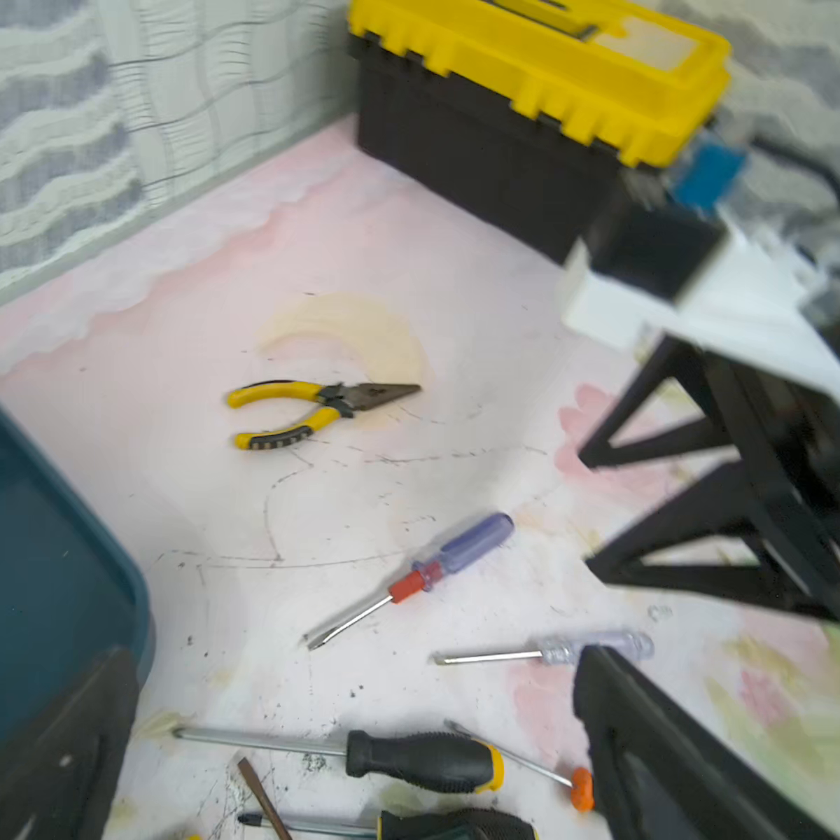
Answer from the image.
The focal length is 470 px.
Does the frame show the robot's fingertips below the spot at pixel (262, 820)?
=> no
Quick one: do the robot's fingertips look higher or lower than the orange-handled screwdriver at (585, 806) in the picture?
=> higher
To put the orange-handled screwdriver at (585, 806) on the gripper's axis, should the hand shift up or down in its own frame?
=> down
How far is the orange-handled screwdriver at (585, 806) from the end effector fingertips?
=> 259 mm
